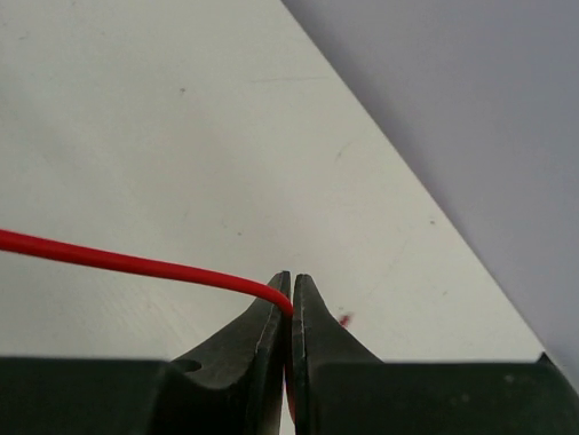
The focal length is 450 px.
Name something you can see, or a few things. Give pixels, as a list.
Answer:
- cable (82, 254)

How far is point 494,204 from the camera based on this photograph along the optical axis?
1.530 feet

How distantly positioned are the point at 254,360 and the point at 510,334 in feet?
1.67

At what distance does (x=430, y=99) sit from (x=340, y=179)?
0.12 m

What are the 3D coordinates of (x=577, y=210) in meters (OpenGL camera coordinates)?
(0.266, 0.007, -0.399)

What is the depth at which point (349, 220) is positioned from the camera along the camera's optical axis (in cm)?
46.9

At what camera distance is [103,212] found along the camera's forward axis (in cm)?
39.0

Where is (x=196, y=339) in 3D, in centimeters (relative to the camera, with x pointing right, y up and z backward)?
(-8.0, -10.5, -38.6)

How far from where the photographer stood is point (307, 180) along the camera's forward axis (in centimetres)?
46.5

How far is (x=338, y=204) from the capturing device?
47.0 cm

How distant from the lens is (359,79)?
20.25 inches

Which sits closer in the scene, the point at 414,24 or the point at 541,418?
the point at 541,418

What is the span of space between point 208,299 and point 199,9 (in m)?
0.30

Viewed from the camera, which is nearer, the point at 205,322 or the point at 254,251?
the point at 205,322

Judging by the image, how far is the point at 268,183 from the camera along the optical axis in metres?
0.45

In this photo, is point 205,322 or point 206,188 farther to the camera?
point 206,188

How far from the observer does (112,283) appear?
1.235 ft

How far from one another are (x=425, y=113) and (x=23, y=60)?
38.2 cm
